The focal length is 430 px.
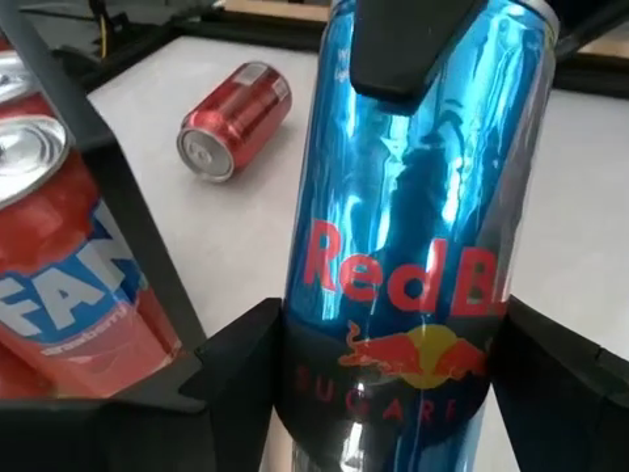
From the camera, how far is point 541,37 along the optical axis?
7.1cm

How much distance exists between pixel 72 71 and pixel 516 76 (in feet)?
1.999

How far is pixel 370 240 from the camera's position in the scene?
7.4cm

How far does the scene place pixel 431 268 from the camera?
0.239 ft

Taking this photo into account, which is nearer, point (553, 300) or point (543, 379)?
point (543, 379)

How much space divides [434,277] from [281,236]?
27.8 cm

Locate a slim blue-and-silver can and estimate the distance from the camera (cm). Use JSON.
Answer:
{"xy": [416, 224], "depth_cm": 7.2}

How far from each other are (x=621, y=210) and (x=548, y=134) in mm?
117

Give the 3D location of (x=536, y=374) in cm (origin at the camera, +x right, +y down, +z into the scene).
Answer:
(3.9, 2.4, 7.2)

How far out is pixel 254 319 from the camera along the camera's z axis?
3.56 inches

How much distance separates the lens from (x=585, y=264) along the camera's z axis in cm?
30.6

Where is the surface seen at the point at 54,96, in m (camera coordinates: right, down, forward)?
(-0.085, -0.045, 0.142)

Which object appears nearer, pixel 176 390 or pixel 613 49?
pixel 176 390

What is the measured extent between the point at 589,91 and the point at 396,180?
0.526 m

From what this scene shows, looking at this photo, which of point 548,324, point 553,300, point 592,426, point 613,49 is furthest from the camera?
point 613,49

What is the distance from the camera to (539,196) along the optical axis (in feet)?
1.183

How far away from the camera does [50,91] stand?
0.144 m

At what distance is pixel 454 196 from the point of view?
0.071m
